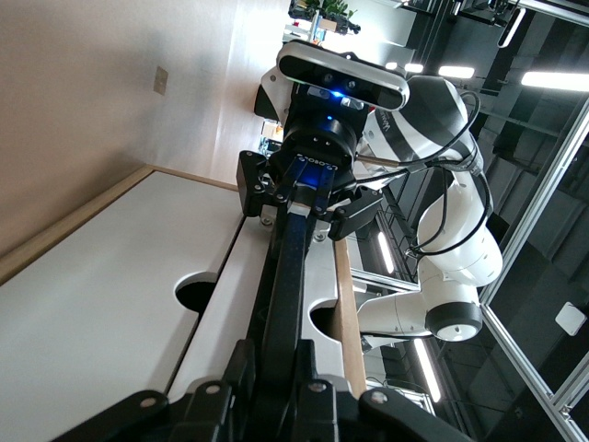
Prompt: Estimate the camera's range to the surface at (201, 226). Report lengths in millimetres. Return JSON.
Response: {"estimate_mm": 282}

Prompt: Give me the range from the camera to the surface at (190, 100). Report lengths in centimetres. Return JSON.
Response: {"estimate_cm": 45.4}

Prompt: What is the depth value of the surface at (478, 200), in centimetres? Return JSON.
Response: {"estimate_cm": 50.5}

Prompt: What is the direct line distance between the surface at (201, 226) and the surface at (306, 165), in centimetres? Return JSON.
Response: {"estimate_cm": 9.6}

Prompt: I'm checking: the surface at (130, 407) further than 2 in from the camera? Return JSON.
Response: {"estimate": true}

